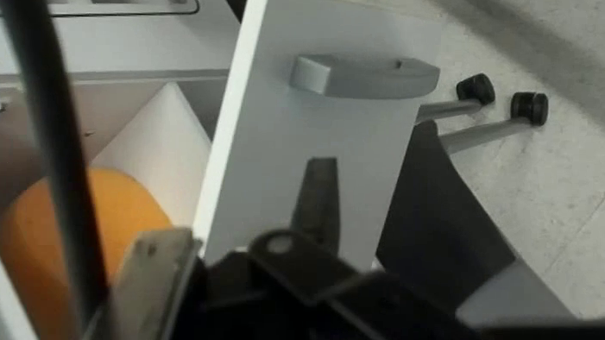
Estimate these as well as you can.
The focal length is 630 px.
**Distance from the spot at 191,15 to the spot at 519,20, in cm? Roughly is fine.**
61 cm

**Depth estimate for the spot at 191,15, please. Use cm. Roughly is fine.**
54 cm

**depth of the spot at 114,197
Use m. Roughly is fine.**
0.51 m

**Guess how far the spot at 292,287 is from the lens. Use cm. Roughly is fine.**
11 cm

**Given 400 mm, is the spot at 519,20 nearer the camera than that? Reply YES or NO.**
NO

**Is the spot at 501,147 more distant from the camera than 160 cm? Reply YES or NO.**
NO

